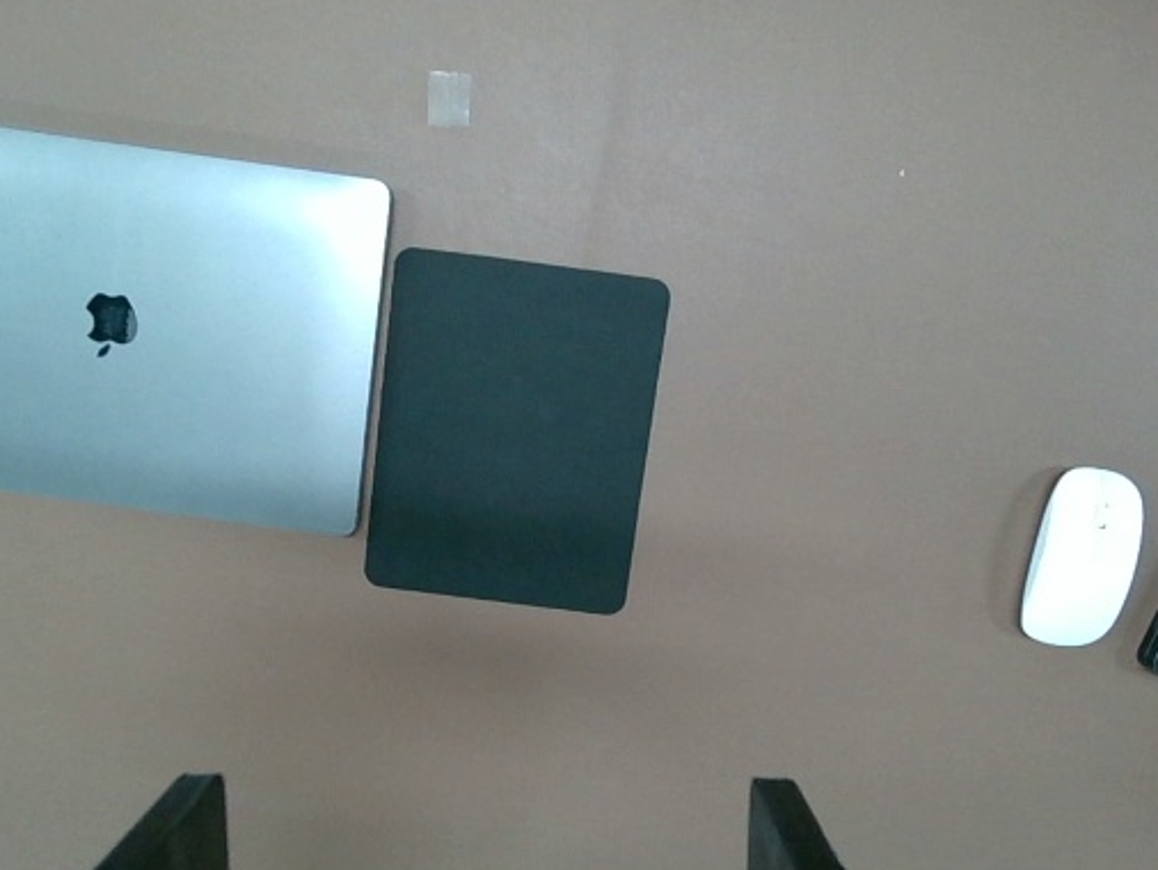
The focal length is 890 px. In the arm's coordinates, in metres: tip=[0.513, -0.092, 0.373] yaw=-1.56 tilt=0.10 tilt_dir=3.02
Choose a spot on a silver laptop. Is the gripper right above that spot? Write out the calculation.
Silver laptop: at (122, 326)
Where the gripper would land: (536, 448)
Offset right in the picture ≈ -0.239 m
Offset up in the picture ≈ 0.078 m
Picture right, in the arm's axes = (cos(yaw), sin(yaw)) = (cos(-1.56), sin(-1.56)) = (0.011, -1.000)
Picture up, in the arm's axes = (-sin(yaw), cos(yaw)) = (1.000, 0.011)
Move = offset right × picture right + offset up × picture up = -0.239 × (0.011, -1.000) + 0.078 × (1.000, 0.011) = (0.075, 0.240) m
Target = tip + move = (0.513, -0.092) + (0.075, 0.240) = (0.588, 0.148) m
Length of the move = √(0.075² + 0.240²) = 0.251 m
Lined up (within 0.02 m)? 0.251 ≥ 0.02, so no
